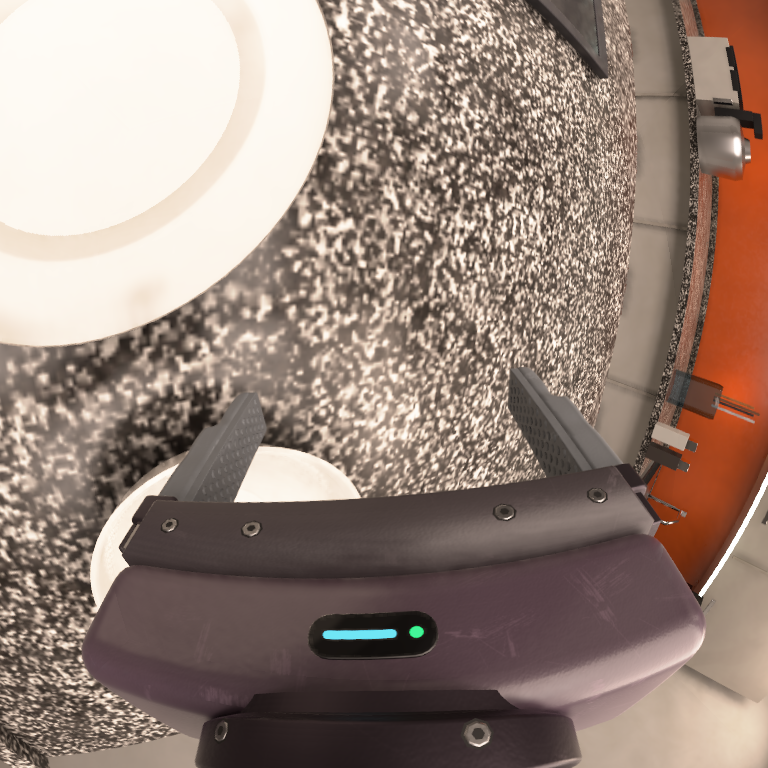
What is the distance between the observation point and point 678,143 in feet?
3.654

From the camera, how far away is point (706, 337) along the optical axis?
1543mm

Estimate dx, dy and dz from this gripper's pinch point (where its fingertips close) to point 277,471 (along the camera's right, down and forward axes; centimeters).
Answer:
(-6.7, 4.8, 6.4)

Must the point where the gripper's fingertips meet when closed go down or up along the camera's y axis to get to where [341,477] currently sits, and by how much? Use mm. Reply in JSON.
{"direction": "down", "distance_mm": 47}

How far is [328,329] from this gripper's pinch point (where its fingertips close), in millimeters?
92

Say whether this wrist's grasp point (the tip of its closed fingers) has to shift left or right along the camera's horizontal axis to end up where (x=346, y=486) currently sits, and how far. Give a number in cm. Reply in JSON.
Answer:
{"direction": "left", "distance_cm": 2.2}

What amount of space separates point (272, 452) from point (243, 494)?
2.82 inches

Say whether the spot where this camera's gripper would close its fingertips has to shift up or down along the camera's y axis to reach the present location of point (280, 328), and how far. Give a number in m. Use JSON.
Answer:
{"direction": "up", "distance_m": 0.040}

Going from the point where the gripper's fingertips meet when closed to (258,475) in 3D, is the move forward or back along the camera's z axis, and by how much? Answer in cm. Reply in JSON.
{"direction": "forward", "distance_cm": 6.0}

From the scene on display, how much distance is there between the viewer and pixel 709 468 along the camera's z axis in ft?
5.160

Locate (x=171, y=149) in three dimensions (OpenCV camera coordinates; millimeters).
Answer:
(-105, -116, 140)

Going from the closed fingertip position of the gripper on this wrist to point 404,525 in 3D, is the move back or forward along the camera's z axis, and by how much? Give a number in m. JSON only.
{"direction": "back", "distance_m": 0.096}

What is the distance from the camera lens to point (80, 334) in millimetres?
133

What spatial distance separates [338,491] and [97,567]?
0.496 feet

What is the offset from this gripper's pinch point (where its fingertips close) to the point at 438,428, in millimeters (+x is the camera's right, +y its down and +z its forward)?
(50, 33, 176)

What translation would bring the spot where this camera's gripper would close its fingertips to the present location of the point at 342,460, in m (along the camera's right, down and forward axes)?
(-0.031, 0.051, 0.116)

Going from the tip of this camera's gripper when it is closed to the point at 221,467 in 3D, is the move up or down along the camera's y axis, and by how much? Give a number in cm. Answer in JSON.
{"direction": "down", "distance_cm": 2.1}

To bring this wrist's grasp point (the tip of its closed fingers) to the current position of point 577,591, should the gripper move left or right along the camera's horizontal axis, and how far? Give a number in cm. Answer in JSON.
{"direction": "right", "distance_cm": 3.1}

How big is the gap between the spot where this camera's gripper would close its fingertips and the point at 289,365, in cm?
8.9
